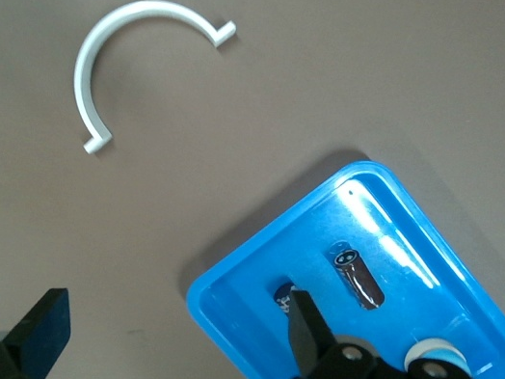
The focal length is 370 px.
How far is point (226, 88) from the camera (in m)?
0.399
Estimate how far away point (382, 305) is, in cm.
43.0
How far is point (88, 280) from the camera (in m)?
0.449
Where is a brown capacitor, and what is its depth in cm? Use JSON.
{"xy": [350, 265], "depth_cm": 39.7}
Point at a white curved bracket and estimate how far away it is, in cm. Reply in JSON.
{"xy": [140, 10], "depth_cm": 36.7}
